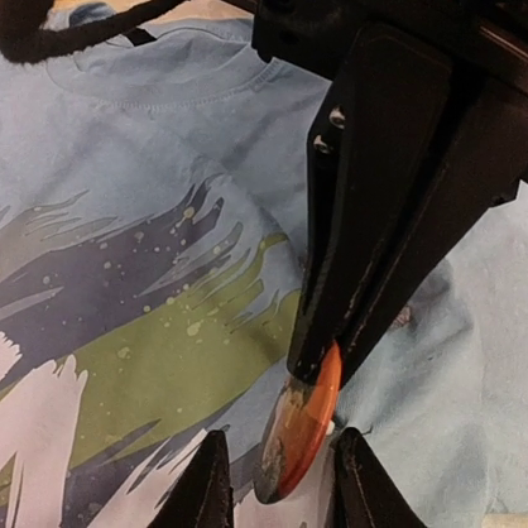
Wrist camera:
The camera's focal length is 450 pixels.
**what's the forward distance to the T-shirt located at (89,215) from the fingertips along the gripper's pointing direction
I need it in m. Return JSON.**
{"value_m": 0.104}

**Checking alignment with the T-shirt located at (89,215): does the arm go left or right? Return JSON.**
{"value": "left"}

